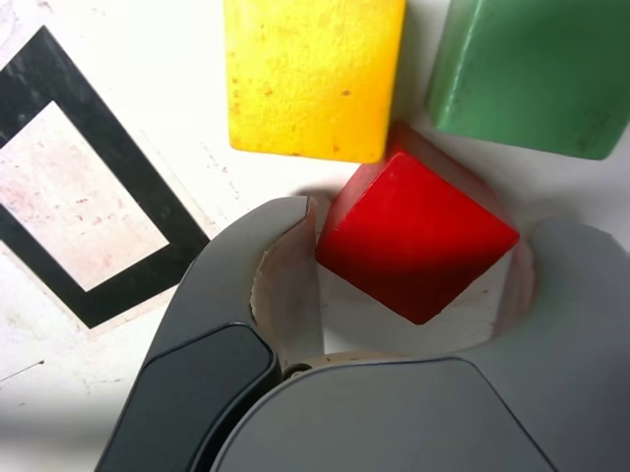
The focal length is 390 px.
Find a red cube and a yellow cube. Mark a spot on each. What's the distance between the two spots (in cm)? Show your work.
Red cube: at (416, 226), depth ~ 10.2 cm
Yellow cube: at (311, 64), depth ~ 9.0 cm
Gap across the image ~ 4.7 cm
Depth gap = 10.2 - 9.0 = 1.2 cm
Distance = sqrt(gap across the image**2 + depth gap**2) = sqrt(4.7**2 + 1.2**2) = 4.9 cm
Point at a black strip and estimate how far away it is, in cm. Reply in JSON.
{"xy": [40, 76], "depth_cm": 14.2}
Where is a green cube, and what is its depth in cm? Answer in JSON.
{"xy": [533, 73], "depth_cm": 8.2}
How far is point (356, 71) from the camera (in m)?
0.089
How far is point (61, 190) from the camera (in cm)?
16.5
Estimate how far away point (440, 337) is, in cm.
16.6
